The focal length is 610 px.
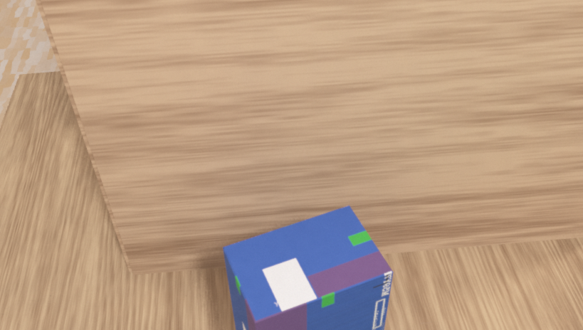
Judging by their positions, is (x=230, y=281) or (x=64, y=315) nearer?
(x=230, y=281)

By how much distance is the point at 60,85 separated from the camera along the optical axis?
80.5 centimetres

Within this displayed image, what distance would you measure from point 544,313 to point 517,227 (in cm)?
8.3

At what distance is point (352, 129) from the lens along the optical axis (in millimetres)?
478

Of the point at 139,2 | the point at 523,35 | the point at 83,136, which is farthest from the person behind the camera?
the point at 83,136

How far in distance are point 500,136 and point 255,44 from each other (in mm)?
220

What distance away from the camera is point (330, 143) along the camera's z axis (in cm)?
48.6

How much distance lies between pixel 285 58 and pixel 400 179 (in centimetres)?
16.2

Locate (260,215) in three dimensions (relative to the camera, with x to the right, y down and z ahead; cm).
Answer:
(-2.8, 4.5, 53.9)

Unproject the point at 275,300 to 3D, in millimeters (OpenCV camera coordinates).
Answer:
(-9, 81, 362)

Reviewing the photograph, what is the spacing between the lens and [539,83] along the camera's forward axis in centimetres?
46.3

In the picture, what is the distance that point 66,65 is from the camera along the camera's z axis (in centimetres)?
41.4

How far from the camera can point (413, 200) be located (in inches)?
21.39

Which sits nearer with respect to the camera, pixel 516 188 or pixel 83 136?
pixel 83 136

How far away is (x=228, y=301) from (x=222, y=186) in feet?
0.39

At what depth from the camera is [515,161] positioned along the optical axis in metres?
0.52

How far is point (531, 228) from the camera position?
0.59 meters

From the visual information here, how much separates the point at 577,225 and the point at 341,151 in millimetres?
264

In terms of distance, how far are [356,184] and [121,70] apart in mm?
218

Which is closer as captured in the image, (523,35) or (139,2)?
(139,2)

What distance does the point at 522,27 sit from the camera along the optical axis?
42.6cm

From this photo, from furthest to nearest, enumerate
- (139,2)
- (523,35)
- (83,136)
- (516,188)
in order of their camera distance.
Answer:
(516,188)
(83,136)
(523,35)
(139,2)

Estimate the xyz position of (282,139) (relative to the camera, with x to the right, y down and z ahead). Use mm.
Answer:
(-7, -20, 478)
